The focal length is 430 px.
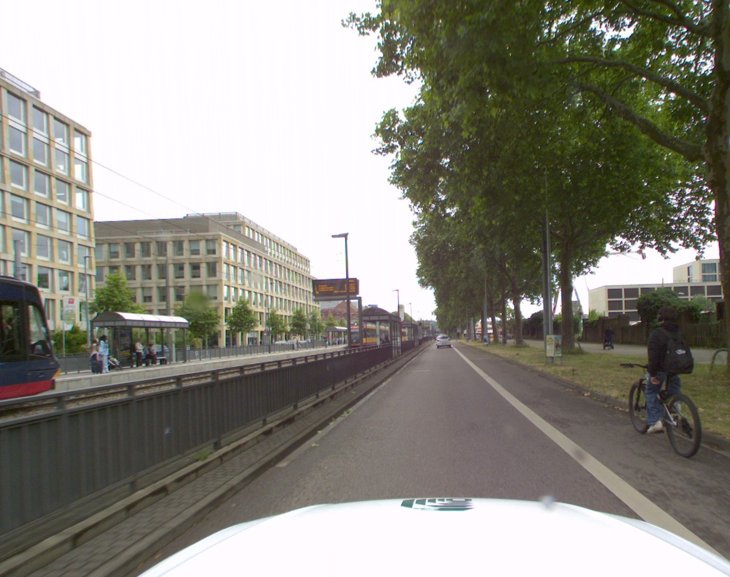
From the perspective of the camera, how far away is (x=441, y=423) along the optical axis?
285 inches

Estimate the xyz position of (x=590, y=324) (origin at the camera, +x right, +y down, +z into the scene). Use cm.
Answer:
(2356, 362, 4178)

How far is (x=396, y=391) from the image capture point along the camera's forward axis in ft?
39.3

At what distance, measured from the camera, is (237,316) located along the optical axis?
67127 mm

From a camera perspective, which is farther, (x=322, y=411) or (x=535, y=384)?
(x=535, y=384)

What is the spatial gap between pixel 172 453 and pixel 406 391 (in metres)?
8.02

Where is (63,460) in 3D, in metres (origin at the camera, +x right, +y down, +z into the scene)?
(-2.13, 1.24, 3.38)

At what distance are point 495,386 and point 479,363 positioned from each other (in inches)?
347

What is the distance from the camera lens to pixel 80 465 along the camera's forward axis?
3479mm

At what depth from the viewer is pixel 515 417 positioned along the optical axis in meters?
7.28

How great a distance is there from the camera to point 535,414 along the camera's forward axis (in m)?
7.41

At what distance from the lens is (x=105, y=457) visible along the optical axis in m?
3.74

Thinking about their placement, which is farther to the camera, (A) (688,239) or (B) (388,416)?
(A) (688,239)

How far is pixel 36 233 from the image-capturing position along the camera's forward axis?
189 feet

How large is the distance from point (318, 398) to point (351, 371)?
374 centimetres

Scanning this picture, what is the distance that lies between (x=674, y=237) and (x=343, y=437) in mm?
21613

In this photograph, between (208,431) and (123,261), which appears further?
(123,261)

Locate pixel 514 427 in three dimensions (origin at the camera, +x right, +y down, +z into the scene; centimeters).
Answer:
(239, 217, 642)

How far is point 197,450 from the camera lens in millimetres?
5033

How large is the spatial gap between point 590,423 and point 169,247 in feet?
263

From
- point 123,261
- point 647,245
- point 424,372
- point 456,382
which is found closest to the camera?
point 456,382

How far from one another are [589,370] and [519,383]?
10.7ft

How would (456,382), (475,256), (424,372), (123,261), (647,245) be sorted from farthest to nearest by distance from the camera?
1. (123,261)
2. (475,256)
3. (647,245)
4. (424,372)
5. (456,382)
